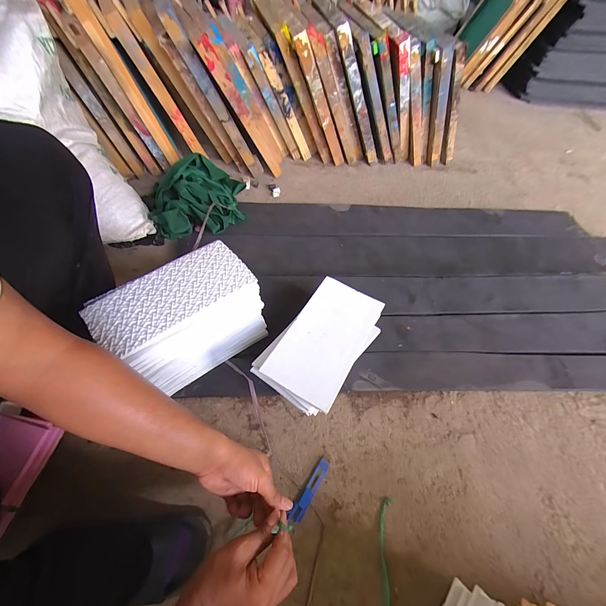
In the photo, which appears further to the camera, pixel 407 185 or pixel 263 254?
pixel 407 185

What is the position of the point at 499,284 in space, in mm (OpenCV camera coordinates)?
(623, -60, 876)

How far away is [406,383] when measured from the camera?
701 mm

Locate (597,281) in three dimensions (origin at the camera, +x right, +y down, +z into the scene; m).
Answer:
(0.960, -0.070, 0.901)

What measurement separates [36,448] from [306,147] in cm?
120.1

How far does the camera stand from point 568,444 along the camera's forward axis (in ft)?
2.142

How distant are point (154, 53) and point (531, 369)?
1.325 m

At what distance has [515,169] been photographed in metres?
1.248

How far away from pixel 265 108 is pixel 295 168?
0.761 feet

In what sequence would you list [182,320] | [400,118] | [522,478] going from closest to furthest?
[182,320], [522,478], [400,118]

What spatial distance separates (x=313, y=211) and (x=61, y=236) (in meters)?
0.734

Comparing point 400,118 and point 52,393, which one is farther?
point 400,118

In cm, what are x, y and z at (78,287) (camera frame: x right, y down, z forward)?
(-41.2, -2.8, 50.9)

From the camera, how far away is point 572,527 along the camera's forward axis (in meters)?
0.569

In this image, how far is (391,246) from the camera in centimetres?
92.7

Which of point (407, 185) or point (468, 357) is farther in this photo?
point (407, 185)

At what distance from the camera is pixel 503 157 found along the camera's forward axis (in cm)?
129.2

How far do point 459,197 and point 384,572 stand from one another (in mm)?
1207

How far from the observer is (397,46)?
2.713 feet

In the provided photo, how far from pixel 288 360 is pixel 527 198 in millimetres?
1259

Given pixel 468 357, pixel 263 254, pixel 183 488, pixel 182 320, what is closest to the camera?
pixel 182 320

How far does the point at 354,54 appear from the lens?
847 millimetres

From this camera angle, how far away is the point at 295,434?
627 millimetres
